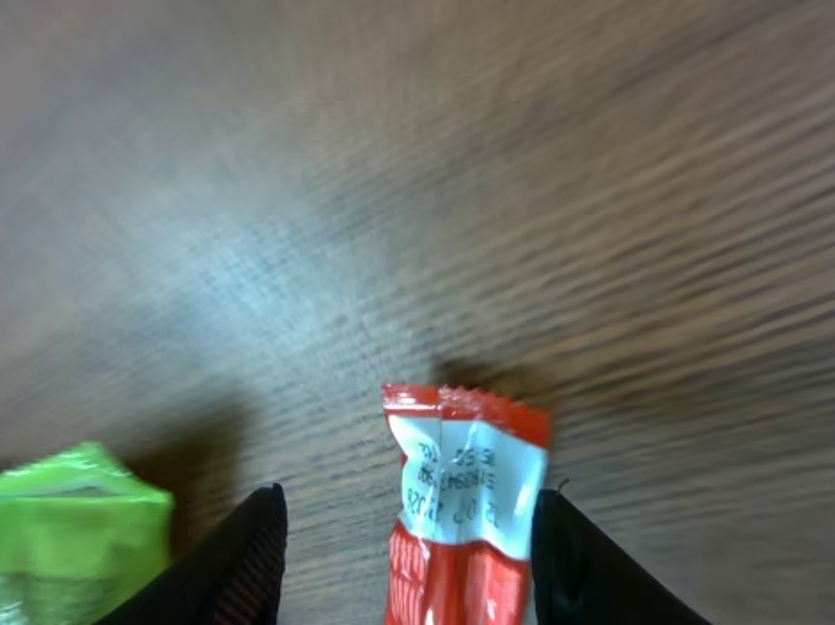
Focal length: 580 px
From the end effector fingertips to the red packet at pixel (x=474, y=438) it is 2.0 cm.
